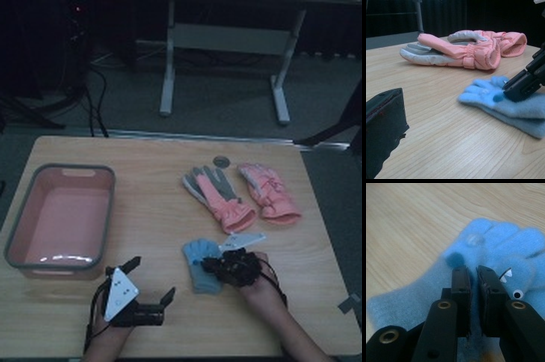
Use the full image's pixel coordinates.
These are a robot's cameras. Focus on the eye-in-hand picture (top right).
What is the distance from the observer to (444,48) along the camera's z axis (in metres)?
0.319

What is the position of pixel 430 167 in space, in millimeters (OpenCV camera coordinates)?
(-22, 70, 147)

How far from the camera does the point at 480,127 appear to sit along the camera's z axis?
0.188 m

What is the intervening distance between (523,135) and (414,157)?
4.57 inches

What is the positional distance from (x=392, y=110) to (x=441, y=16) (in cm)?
184.9

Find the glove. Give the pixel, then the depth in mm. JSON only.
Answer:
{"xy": [527, 108], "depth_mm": 176}

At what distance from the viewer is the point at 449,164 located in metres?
0.148

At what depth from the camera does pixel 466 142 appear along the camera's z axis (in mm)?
169

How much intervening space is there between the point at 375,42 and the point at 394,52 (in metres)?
1.313

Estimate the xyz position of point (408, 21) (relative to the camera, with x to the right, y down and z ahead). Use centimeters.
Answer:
(-47.9, -68.9, 169.2)

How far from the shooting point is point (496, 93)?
217mm

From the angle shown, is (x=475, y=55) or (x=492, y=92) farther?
(x=475, y=55)

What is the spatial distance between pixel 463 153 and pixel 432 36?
0.254 metres

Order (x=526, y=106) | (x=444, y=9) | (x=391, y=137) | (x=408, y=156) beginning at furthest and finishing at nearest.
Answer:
(x=444, y=9)
(x=526, y=106)
(x=408, y=156)
(x=391, y=137)

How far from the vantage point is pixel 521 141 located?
16.6cm

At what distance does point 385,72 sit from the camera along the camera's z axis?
0.331m

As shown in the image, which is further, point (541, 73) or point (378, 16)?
point (378, 16)

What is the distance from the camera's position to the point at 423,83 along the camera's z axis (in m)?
0.285
